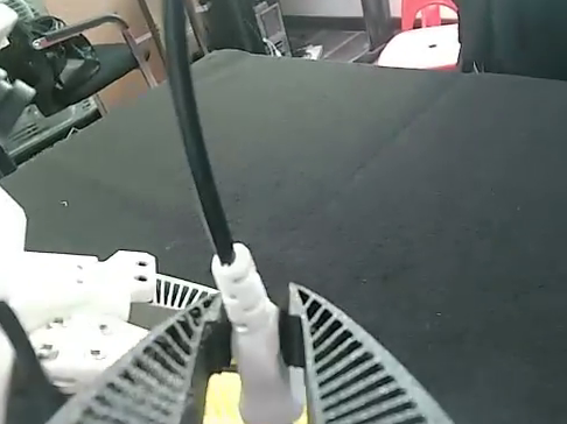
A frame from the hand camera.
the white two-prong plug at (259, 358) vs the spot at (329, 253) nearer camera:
the white two-prong plug at (259, 358)
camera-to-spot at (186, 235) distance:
14.9 in
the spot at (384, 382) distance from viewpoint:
3.6 in
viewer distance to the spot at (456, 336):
10.4 in
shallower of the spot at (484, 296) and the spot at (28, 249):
the spot at (484, 296)
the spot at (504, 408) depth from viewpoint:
9.2 in
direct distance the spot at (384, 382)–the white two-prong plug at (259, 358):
1.5 in
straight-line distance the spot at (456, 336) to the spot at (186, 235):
7.9 in
